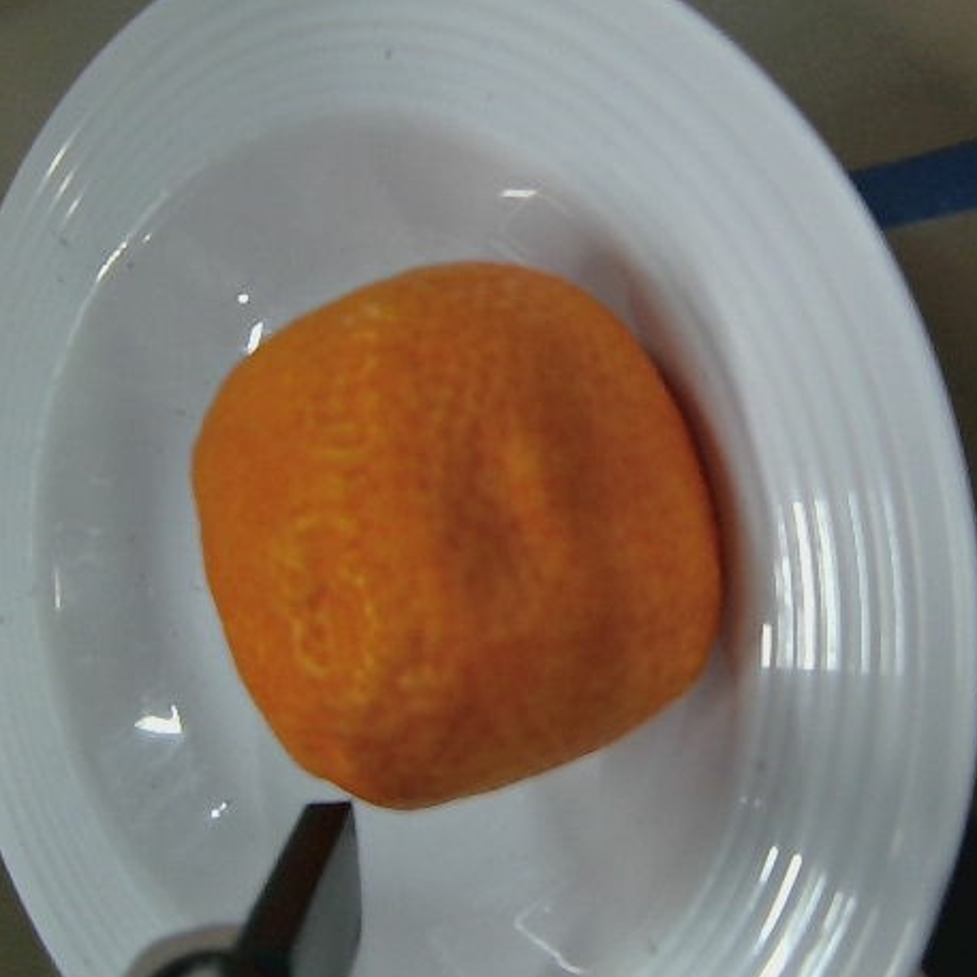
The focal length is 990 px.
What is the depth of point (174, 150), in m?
0.19
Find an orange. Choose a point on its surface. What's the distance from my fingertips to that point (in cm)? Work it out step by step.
Where the fingertips would meet: at (622, 828), depth ≈ 16.0 cm
Orange: at (456, 518), depth ≈ 11.2 cm
Forward = object depth - fingertip depth = 11.2 - 16.0 = -4.8 cm
Right of the fingertips ≈ -2.2 cm
Down from the fingertips ≈ -5.2 cm
Straight-line distance = sqrt(forward^2 + right^2 + down^2) = sqrt((-4.8)^2 + (-2.2)^2 + (-5.2)^2) = 7.4 cm
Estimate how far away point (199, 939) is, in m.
0.20
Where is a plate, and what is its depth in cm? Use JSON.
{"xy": [304, 129], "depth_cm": 17.8}
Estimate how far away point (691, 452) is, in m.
0.14
